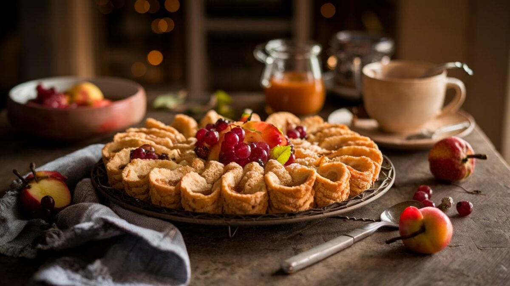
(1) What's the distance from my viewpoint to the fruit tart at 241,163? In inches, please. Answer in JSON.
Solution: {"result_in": 32.5}
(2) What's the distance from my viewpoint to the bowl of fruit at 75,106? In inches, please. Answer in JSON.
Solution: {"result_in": 41.6}
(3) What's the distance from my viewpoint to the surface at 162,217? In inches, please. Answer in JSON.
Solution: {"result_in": 30.1}
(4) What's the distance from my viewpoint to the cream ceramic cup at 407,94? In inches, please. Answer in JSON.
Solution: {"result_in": 39.4}
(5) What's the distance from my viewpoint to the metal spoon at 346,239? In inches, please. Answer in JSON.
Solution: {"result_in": 30.0}
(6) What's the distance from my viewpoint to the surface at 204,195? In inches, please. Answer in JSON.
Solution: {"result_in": 30.1}
